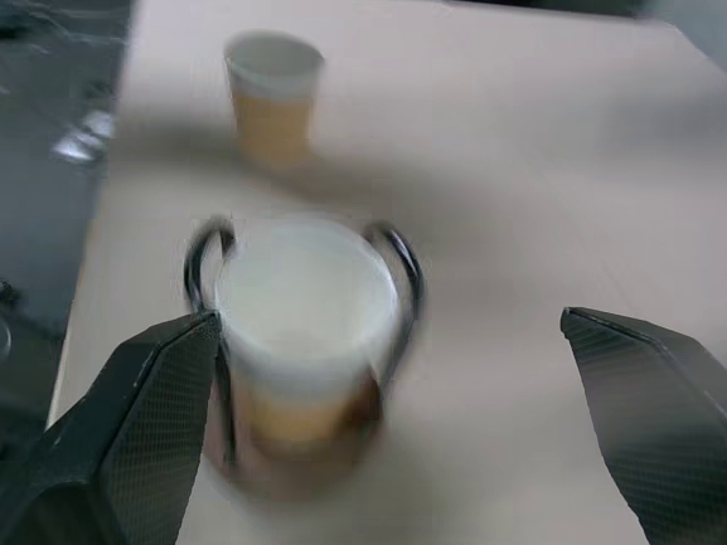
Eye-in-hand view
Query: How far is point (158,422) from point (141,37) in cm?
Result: 55.1
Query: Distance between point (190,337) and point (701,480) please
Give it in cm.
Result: 7.7
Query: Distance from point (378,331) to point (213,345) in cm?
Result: 8.3
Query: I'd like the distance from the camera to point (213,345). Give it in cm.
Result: 9.8
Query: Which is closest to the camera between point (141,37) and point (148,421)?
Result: point (148,421)
